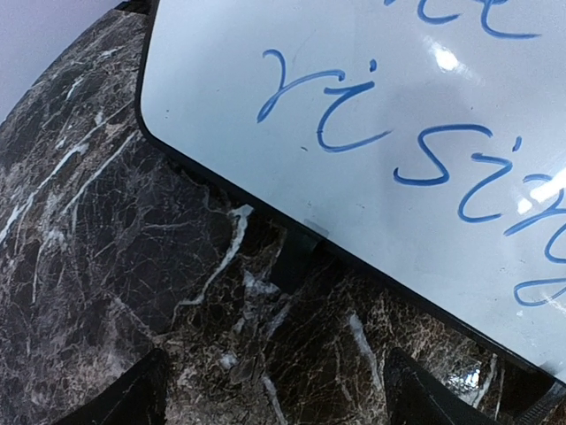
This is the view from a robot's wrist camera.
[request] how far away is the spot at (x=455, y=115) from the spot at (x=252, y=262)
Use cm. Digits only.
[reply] 11.8
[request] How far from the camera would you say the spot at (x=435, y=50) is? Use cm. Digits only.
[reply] 8.4
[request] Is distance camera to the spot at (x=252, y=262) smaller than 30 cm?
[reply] yes
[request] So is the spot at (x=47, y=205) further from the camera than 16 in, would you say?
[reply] no
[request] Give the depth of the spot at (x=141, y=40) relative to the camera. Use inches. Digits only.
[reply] 9.5
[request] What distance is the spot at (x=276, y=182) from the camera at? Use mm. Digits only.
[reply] 136
